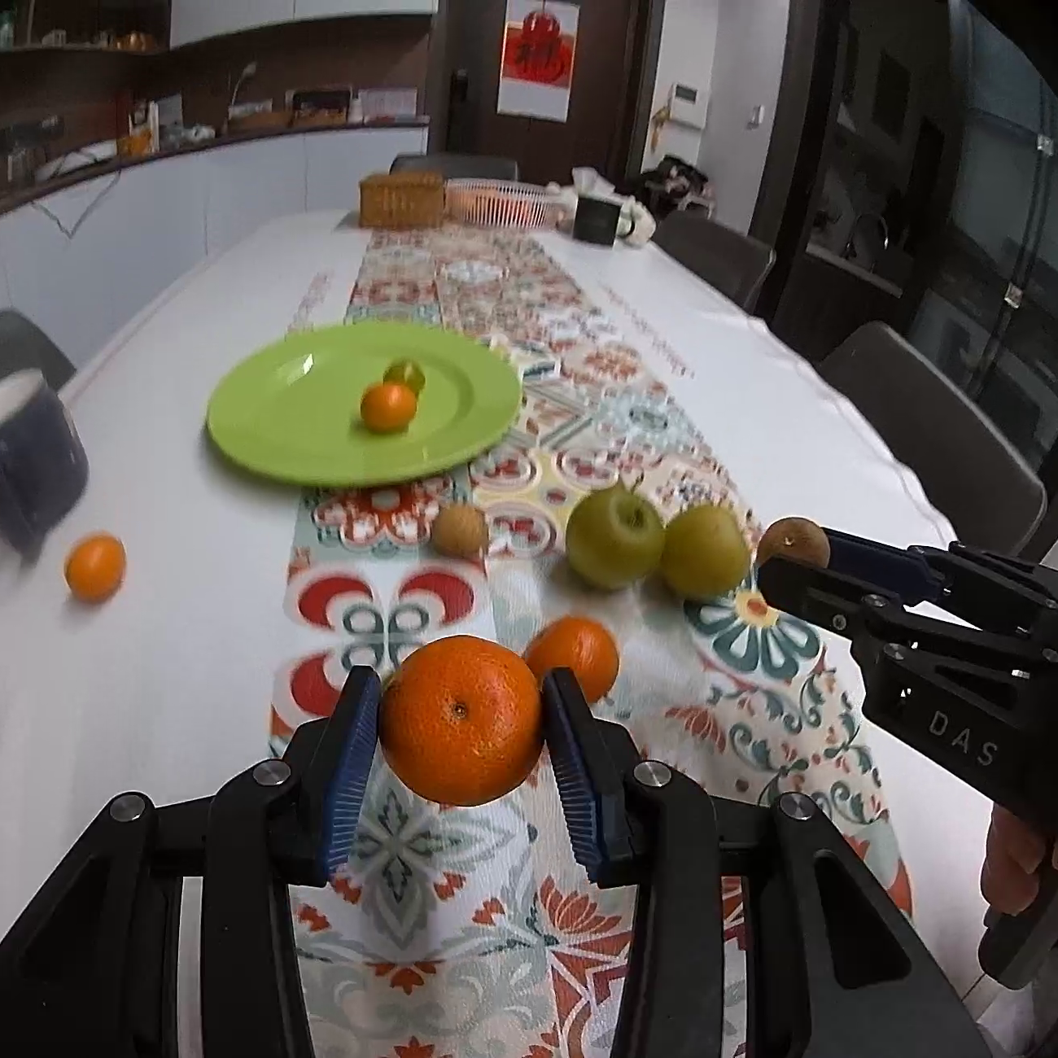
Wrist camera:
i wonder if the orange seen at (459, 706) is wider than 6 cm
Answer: No.
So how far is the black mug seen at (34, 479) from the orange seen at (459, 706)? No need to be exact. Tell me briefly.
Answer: Approximately 30 cm.
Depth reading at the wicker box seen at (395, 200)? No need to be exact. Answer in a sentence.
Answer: Its depth is about 74 cm.
